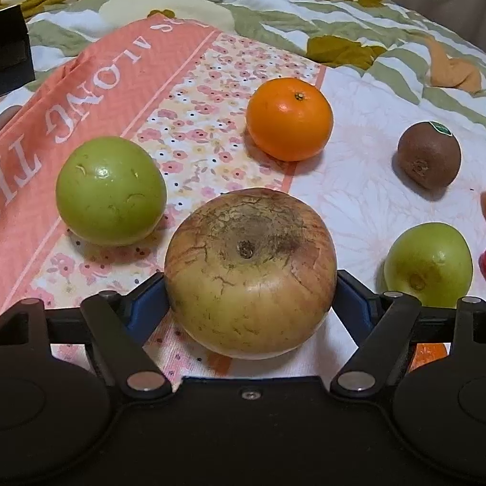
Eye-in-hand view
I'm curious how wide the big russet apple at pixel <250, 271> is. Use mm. 64
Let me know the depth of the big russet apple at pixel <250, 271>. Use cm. 11.9
